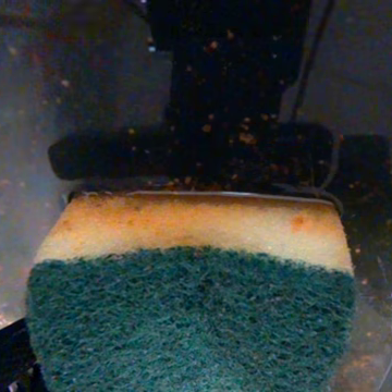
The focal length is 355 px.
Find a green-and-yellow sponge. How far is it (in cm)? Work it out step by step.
Location: (195, 294)
Endpoints: (26, 291), (354, 291)
Span in pixels = 354 - 26 = 328 px
Actual span ≈ 5.8 cm
Distance = focal length × actual span / span in pixels = 355 × 5.8 / 328 = 6.3 cm
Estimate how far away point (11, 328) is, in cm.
7.5
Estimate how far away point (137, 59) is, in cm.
6.7
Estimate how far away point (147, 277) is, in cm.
6.1
